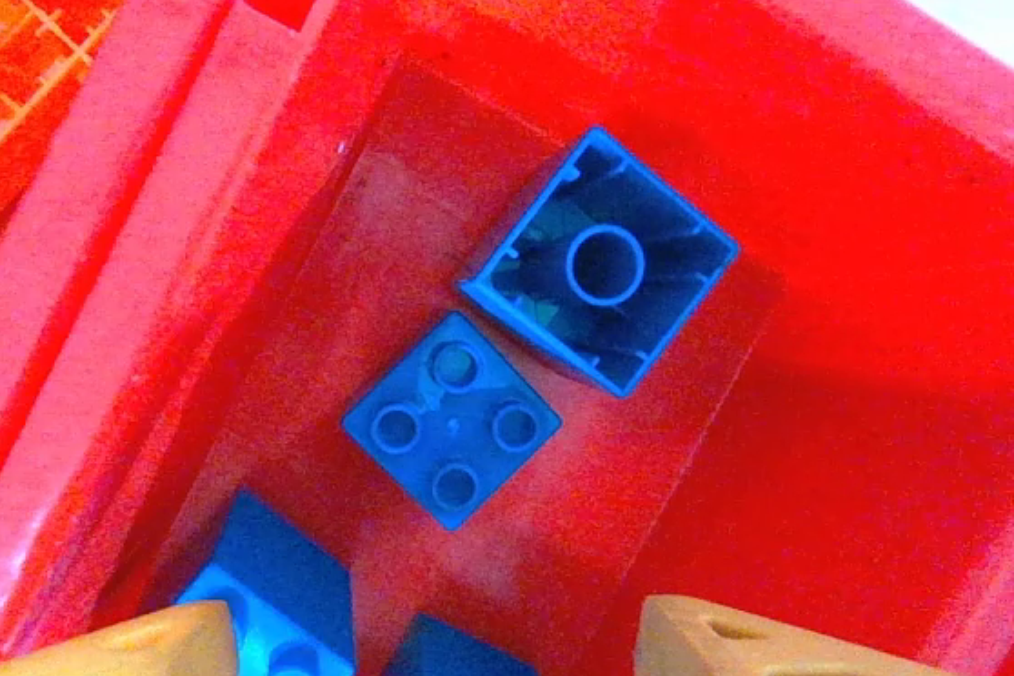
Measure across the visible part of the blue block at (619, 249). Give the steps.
Actual span ~ 3.2 cm
Endpoints: (539, 347), (670, 187)
Apparent span = sqrt((670 - 539)**2 + (347 - 187)**2) = 207 px
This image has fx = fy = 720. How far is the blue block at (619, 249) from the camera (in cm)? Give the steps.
Depth = focal length * actual span / apparent span = 720 * 3.2 / 207 = 11.1 cm
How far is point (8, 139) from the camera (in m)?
0.125
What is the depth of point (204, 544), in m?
0.147
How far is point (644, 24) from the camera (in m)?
0.094
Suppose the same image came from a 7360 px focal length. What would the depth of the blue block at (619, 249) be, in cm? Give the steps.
Depth = focal length * actual span / apparent span = 7360 * 3.2 / 207 = 113.8 cm
